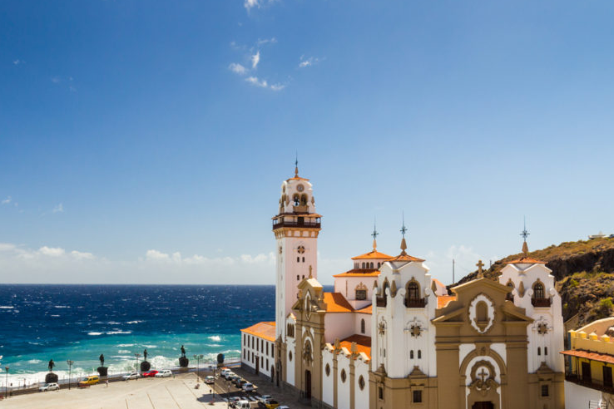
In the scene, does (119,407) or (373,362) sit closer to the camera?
(373,362)

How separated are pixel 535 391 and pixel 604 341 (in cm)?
740

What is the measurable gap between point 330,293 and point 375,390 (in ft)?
60.2

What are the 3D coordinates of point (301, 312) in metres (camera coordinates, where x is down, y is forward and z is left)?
(12.55, 60.18, 0.66)

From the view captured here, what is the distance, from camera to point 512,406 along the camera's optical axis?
148ft

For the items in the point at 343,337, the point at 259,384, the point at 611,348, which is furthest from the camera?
the point at 259,384

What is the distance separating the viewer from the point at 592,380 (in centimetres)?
4253

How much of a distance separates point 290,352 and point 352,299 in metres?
10.8

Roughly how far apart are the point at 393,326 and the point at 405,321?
111 centimetres

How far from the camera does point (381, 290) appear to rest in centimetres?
4521

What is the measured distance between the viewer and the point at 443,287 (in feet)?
208

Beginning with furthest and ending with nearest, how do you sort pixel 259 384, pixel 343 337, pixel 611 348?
pixel 259 384
pixel 343 337
pixel 611 348

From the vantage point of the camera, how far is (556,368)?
4675 cm

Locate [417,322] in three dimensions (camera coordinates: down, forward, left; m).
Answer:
(9.81, 43.54, -9.00)

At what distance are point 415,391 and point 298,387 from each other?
69.8 feet

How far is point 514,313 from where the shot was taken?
4615 centimetres

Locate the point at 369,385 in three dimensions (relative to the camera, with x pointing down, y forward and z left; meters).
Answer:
(15.64, 45.12, -5.37)

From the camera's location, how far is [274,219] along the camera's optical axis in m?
68.1

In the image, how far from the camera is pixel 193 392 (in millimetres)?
65093

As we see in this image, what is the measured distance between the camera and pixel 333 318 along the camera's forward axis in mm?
56248

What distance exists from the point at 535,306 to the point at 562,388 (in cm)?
742

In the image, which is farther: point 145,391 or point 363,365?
point 145,391

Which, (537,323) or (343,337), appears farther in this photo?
(343,337)
